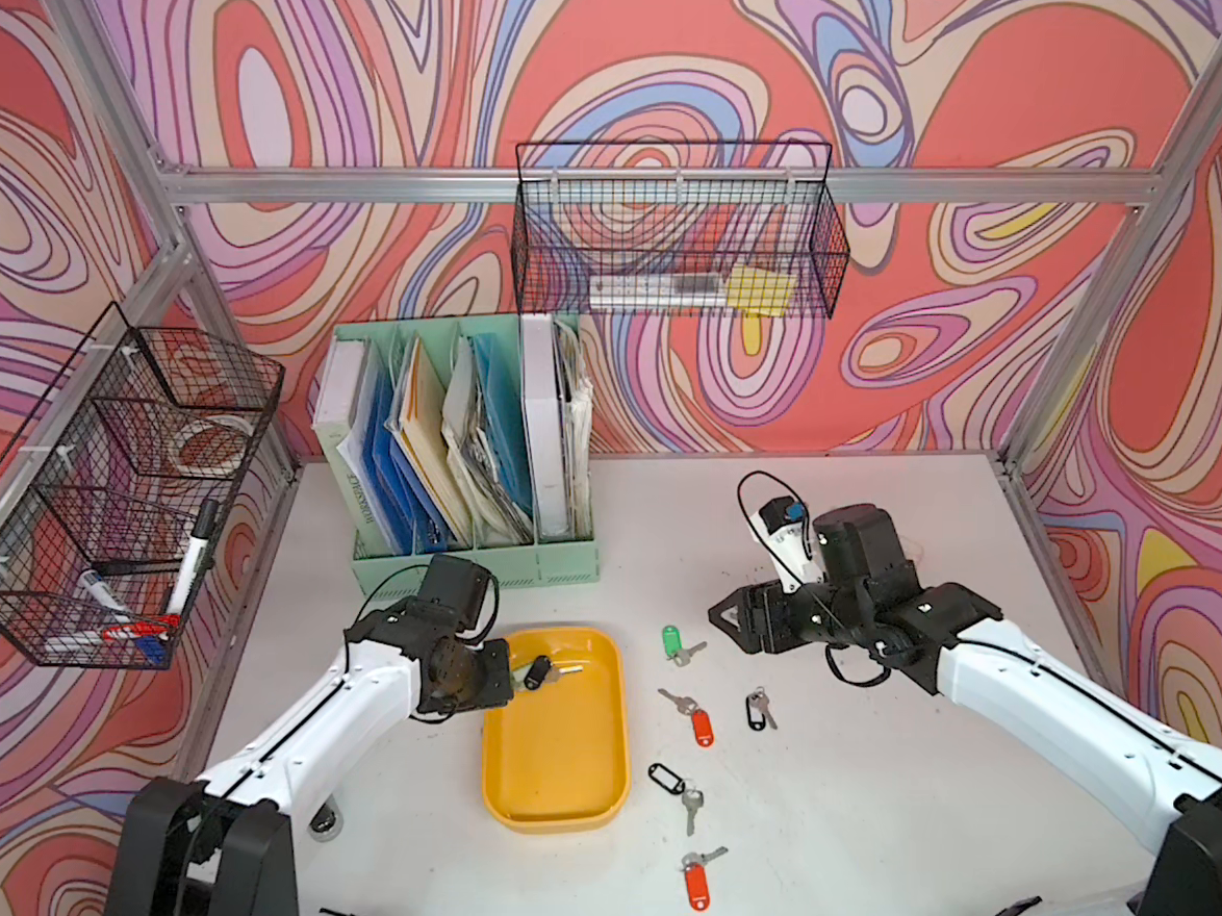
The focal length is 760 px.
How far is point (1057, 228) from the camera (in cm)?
98.0
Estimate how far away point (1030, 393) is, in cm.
118.8
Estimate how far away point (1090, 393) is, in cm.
108.2
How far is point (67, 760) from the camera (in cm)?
78.3
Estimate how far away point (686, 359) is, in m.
1.135
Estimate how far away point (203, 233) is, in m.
0.970
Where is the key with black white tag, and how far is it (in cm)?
(658, 772), 90.3 cm
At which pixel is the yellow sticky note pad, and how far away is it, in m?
(750, 288), 0.931 m
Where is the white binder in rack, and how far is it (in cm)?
(543, 426), 95.4 cm
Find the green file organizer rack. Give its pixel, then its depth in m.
(460, 447), 0.933 m
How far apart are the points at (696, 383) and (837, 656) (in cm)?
56.4
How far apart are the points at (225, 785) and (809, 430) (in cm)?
100.5
